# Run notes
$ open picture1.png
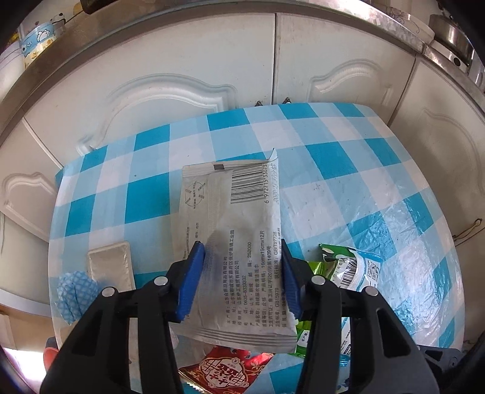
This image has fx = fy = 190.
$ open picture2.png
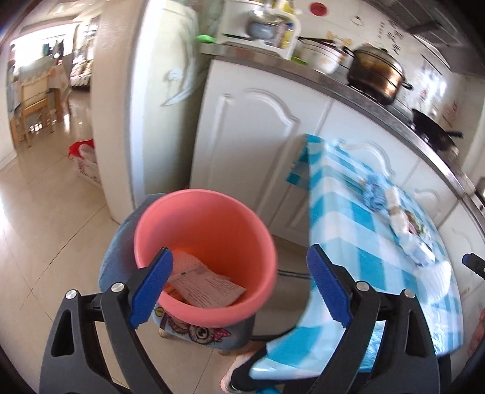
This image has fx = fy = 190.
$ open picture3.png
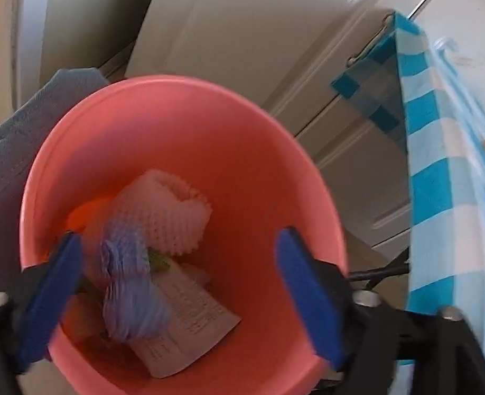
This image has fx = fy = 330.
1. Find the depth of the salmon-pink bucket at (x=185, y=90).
212 millimeters
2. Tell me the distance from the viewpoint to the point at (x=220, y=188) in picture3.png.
293 millimeters
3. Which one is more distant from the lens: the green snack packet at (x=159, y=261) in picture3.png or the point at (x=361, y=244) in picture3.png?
The point at (x=361, y=244) in picture3.png
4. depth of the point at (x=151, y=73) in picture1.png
182 millimeters
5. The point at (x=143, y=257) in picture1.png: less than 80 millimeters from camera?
Nope
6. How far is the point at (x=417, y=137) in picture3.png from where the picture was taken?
292 millimeters
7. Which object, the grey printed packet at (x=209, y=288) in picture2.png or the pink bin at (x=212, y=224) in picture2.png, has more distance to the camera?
The pink bin
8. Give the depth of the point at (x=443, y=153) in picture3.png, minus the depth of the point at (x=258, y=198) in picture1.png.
130 millimeters
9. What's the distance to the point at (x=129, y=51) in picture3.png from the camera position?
782 millimeters
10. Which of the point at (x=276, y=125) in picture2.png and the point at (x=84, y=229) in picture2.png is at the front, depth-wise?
The point at (x=276, y=125) in picture2.png
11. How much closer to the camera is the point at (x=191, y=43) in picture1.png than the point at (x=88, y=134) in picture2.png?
727 millimeters
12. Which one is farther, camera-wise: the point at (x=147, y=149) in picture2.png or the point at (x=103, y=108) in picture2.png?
The point at (x=147, y=149) in picture2.png
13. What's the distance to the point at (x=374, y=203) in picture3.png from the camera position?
763 millimeters
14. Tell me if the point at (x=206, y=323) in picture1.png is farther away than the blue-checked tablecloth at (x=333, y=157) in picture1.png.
Nope
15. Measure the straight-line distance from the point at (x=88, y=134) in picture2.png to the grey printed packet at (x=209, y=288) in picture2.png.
1270 millimeters
